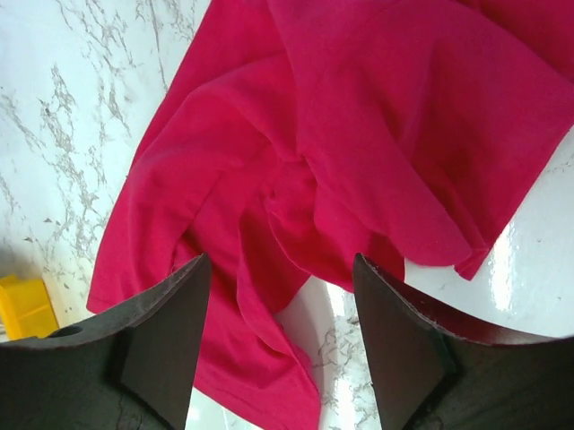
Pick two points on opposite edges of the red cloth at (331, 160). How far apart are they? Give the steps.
Actual span ≈ 26.6 cm
Endpoints: (182, 64), (482, 257)
Span in pixels = √((482 - 182)² + (257 - 64)²) = 357 px
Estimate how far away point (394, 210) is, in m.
0.208
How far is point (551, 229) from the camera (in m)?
0.210
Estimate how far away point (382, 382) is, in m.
0.108
